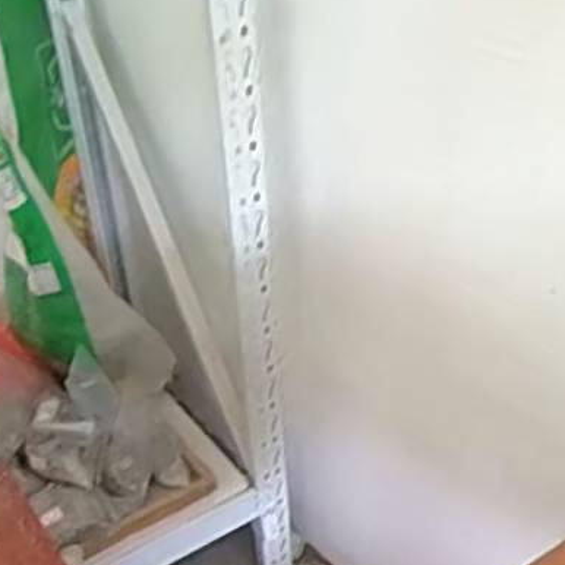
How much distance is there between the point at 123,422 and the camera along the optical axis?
113.8cm

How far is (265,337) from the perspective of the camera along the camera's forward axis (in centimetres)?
104.9

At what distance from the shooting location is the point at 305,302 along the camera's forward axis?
106.6 cm

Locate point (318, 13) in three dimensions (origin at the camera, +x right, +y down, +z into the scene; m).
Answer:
(0.036, -0.279, 0.910)

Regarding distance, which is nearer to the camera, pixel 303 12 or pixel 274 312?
pixel 303 12

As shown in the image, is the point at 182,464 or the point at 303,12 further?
the point at 182,464

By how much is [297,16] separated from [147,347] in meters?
0.55

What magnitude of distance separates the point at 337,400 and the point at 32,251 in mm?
443

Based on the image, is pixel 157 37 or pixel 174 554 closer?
pixel 174 554

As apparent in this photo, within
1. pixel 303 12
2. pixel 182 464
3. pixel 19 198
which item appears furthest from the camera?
pixel 182 464

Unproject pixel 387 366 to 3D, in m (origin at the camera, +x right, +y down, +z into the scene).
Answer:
(0.129, 0.105, 1.052)

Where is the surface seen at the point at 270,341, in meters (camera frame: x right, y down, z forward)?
(-0.016, 0.075, 1.059)

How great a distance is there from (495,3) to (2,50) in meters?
0.71

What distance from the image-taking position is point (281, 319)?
1066 millimetres

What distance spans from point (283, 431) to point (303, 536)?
22.3cm

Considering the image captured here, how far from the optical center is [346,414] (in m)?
1.11

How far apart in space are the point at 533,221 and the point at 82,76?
744 mm

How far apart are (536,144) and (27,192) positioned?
62.5cm

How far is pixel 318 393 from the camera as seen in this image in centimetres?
110.2

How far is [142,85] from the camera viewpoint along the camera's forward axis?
1.30 meters

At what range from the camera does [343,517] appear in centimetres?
120.4

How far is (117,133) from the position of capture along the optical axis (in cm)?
119.4

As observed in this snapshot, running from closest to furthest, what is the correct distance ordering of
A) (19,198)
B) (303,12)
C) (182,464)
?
(303,12), (19,198), (182,464)
